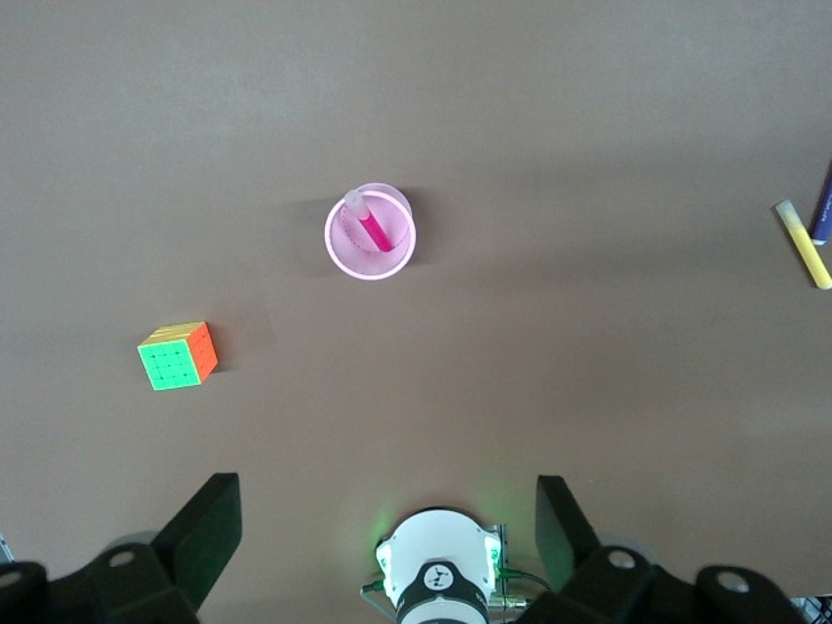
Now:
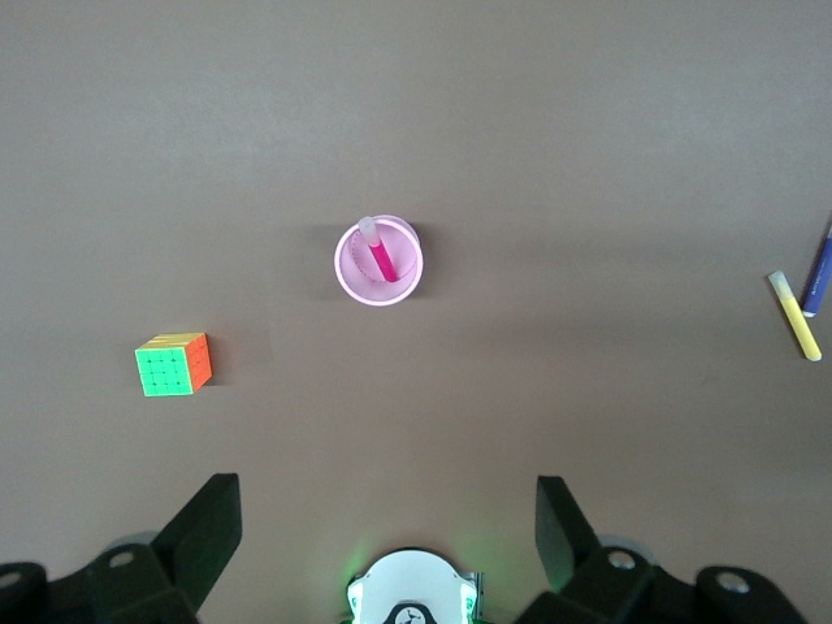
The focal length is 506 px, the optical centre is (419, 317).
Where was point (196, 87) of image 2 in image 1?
[159, 67]
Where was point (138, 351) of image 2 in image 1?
[141, 347]
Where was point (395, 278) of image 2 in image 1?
[390, 248]
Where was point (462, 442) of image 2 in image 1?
[473, 403]
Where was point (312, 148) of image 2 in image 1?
[289, 120]
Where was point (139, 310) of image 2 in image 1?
[136, 305]
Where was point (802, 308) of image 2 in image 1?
[812, 237]
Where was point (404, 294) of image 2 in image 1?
[401, 264]
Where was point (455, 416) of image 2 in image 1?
[464, 379]
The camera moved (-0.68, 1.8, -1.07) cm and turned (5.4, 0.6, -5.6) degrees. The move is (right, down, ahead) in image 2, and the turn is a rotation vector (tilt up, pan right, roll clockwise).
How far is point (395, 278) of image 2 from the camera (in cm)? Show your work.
In image 1: (390, 248)
Lens distortion: small
With the camera's turn undone = (390, 248) rotated by (-5.4, -0.6, 5.6) degrees = (389, 293)
Disparity in y = 293 - 278 = 15 px
Pixels from centre = 293 - 317 = -24 px
Depth = (focal length × move down - pixels from centre × move ahead) / disparity = (506 × 1.8 - (-24) × (-1.07)) / 15 = (910.8 - 25.68) / 15 = 885.12 / 15 = 59.0 cm
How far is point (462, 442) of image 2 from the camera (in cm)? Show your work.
In image 1: (473, 403)
Lens distortion: small
With the camera's turn undone = (473, 403) rotated by (-5.4, -0.6, 5.6) degrees = (458, 458)
Disparity in y = 458 - 442 = 16 px
Pixels from centre = 458 - 317 = 141 px
Depth = (focal length × move down - pixels from centre × move ahead) / disparity = (506 × 1.8 - 141 × (-1.07)) / 16 = (910.8 - (-150.87)) / 16 = 1061.67 / 16 = 66.4 cm
